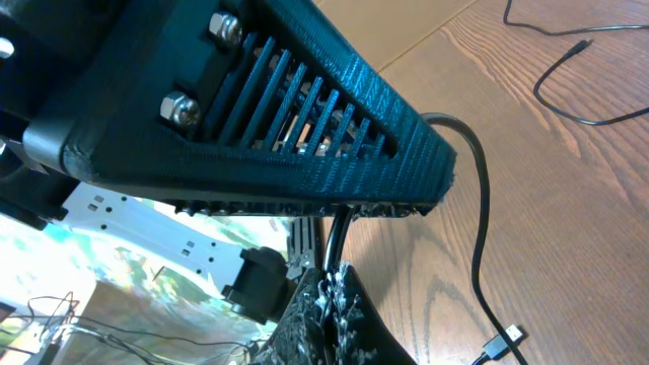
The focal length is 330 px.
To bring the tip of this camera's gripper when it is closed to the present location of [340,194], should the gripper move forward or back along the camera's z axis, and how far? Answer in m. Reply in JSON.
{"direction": "back", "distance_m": 0.024}

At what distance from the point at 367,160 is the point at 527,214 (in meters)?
0.394

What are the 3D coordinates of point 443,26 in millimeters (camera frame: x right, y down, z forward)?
(285, -359, 763)

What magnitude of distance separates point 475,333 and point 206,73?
387mm

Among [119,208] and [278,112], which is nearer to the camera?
[278,112]

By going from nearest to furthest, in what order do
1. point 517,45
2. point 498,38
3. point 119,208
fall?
point 119,208 → point 517,45 → point 498,38

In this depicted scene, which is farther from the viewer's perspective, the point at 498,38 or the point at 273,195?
the point at 498,38

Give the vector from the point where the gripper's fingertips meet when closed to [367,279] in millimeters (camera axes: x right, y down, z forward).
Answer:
(68, 110, 388)

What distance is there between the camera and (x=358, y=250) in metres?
0.527

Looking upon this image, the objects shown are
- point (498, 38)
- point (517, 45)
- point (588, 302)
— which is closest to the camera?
point (588, 302)

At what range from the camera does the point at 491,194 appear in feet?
1.423

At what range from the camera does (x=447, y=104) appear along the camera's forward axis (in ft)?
1.947

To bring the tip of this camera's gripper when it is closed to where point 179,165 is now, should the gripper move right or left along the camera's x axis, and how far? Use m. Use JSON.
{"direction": "left", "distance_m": 0.026}

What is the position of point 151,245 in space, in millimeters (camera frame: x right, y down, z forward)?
(-186, 71, 358)

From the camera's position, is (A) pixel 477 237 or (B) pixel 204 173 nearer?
(B) pixel 204 173

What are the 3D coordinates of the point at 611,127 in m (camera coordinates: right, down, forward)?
(0.341, -0.063, 0.382)

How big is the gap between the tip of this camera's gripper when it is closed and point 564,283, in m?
0.340

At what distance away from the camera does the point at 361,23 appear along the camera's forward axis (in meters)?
0.767

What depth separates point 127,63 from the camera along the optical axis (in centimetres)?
6.0

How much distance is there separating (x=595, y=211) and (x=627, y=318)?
109mm

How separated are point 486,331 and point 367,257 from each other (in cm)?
19.7

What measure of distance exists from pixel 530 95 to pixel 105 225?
58.2 cm

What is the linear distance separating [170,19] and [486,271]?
1.344 feet

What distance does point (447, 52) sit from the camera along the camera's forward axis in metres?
0.692

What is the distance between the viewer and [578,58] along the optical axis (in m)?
0.470

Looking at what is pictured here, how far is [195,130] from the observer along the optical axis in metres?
0.065

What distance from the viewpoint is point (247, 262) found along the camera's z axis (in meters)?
0.409
